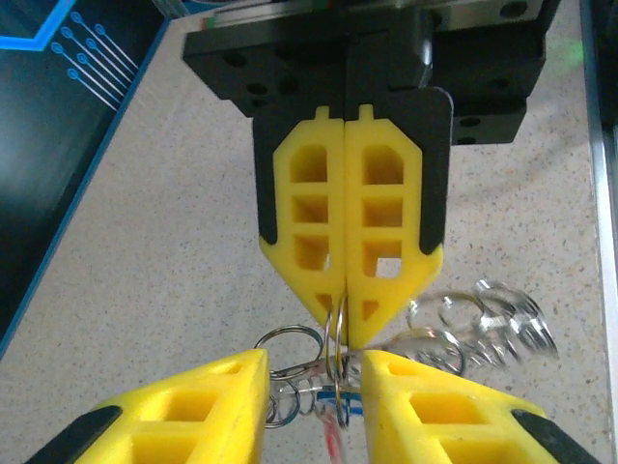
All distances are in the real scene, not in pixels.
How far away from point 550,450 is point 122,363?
1.597 ft

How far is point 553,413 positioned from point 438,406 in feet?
0.907

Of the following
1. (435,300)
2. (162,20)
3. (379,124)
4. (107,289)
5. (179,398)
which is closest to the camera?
(179,398)

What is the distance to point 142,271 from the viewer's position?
1.639ft

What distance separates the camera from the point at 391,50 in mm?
89

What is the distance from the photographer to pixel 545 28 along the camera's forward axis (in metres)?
0.100

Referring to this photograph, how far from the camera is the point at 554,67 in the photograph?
397mm

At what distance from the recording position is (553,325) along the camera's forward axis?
0.299 meters

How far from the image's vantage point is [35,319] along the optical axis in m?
0.541

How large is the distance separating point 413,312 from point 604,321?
144 mm

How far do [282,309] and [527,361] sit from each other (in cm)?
22.6

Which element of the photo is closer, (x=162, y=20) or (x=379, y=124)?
(x=379, y=124)

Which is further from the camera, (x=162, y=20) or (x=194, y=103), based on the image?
(x=162, y=20)

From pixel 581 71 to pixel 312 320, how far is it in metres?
0.377

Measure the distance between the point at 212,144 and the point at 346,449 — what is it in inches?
17.01

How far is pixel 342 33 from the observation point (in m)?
0.093

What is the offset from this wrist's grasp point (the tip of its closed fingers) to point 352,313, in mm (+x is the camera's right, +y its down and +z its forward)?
(11, -12, 8)

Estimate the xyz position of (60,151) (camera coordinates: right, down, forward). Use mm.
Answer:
(-426, -137, 637)

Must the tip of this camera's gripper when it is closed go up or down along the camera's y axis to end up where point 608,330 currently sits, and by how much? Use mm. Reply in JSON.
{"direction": "down", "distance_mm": 41}

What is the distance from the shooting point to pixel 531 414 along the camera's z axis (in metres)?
0.062

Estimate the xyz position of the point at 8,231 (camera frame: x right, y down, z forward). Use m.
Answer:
(-0.464, 0.000, 0.573)

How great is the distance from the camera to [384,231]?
9.6 centimetres

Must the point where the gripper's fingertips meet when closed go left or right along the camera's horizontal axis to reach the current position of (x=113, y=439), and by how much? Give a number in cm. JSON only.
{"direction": "left", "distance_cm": 3.0}

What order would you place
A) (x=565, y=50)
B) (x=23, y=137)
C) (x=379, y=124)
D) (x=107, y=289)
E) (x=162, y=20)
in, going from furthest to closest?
(x=162, y=20) → (x=23, y=137) → (x=107, y=289) → (x=565, y=50) → (x=379, y=124)

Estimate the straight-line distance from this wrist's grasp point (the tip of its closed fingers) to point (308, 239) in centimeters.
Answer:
3.4

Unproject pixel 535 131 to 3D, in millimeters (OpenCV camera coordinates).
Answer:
(228, -100, 374)

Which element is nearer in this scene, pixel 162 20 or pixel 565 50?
pixel 565 50
